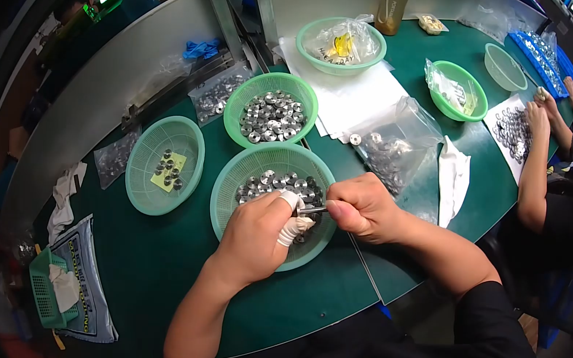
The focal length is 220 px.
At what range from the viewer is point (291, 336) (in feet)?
1.011

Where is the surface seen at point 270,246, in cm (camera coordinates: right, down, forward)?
(-1.7, 7.0, 22.3)

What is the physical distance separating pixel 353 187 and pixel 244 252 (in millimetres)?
133

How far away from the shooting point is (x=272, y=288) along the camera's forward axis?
1.104 ft

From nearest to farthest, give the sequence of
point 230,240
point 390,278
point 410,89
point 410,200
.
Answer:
point 230,240 < point 390,278 < point 410,200 < point 410,89

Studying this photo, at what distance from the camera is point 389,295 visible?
1.011 ft

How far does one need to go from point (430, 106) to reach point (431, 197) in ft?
0.700

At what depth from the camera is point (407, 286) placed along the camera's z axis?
307 mm

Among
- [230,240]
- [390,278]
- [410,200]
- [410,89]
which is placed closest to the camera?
[230,240]

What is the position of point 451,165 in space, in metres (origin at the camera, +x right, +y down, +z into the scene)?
(0.322, -0.030, 0.350)

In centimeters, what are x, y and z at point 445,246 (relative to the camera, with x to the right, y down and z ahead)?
(21.8, 9.2, 24.2)

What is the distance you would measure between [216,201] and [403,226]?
266mm

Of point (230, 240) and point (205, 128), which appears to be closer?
point (230, 240)

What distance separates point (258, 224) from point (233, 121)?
0.246 meters

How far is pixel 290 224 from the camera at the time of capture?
232 mm

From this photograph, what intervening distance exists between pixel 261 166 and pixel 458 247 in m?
0.343

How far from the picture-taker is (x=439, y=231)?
0.261m

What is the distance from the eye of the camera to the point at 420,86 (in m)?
0.403

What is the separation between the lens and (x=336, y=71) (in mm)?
403

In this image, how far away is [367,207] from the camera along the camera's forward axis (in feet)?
0.748

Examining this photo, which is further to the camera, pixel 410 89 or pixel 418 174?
pixel 410 89

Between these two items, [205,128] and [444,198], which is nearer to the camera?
[444,198]

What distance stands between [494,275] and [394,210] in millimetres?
251
